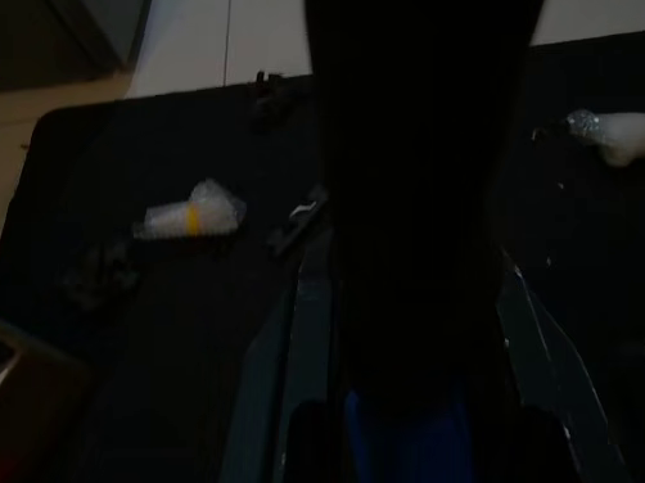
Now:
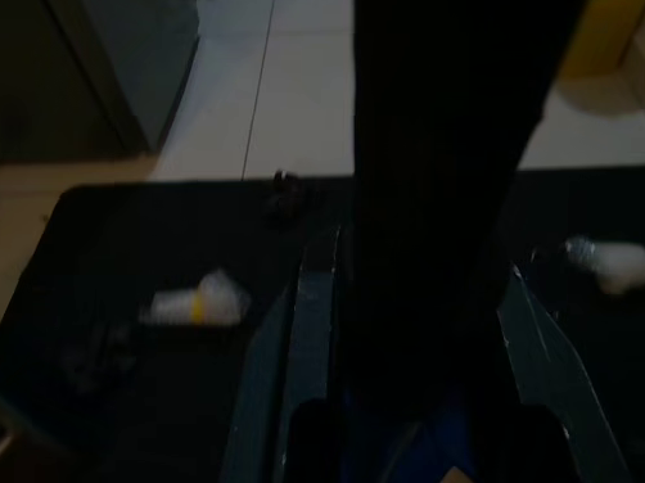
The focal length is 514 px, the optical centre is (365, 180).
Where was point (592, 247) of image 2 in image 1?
[596, 119]
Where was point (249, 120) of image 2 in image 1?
[225, 23]
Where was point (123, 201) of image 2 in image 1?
[103, 120]
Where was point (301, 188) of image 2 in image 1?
[286, 88]
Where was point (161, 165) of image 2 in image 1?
[137, 79]
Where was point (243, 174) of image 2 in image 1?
[224, 80]
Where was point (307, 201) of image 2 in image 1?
[294, 101]
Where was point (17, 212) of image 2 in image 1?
out of view
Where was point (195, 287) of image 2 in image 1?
[187, 198]
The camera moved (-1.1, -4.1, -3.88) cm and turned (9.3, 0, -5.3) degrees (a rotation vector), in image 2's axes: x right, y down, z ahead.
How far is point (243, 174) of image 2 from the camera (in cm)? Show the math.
Same point in image 1: (224, 80)
Lens distortion: small
Without the rotation = (224, 80) rotated by (-9.3, 0, 5.3) degrees = (233, 152)
Parallax in y = 152 − 174 = -22 px
Pixels from centre = 152 − 180 = -28 px
Depth = (focal length × move down − pixels from centre × move ahead) / parallax = (514 × (-4.1) − (-28) × (-3.88)) / (-22) = (-2107.4 − 108.64) / (-22) = -2216.04 / (-22) = 100.7 cm
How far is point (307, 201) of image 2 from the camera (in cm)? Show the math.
Same point in image 1: (294, 101)
Lens distortion: small
Without the rotation = (294, 101) rotated by (-9.3, 0, 5.3) degrees = (299, 179)
Parallax in y = 179 − 201 = -22 px
Pixels from centre = 179 − 180 = -1 px
Depth = (focal length × move down − pixels from centre × move ahead) / parallax = (514 × (-4.1) − (-1) × (-3.88)) / (-22) = (-2107.4 − 3.88) / (-22) = -2111.28 / (-22) = 96.0 cm
